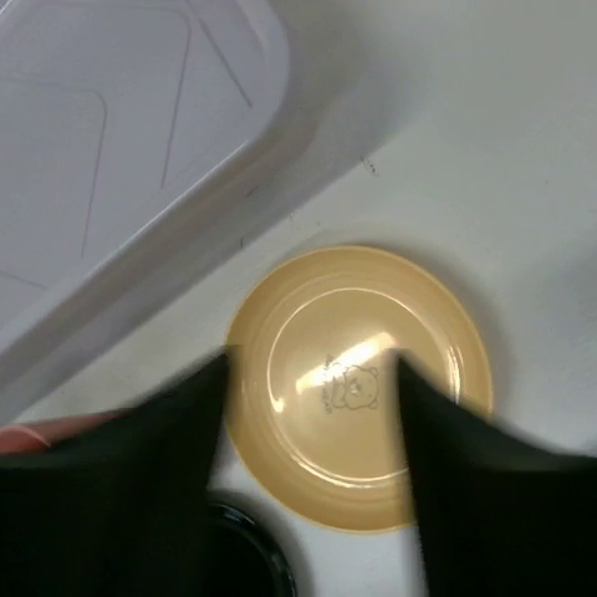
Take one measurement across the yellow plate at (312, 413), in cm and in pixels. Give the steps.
True size ≈ 19.7 cm
Edge pixels: (269, 492), (427, 273)
Size in the image = √((427 − 269)² + (492 − 273)²) = 270 px
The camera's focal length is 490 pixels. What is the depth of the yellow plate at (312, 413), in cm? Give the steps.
Distance = focal length × true size ÷ size in the image = 490 × 19.7 ÷ 270 = 35.8 cm
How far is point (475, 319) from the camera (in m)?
0.330
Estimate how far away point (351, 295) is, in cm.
35.5
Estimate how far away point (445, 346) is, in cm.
33.1
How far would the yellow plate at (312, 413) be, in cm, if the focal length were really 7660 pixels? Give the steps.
Distance = focal length × true size ÷ size in the image = 7660 × 19.7 ÷ 270 = 558.9 cm
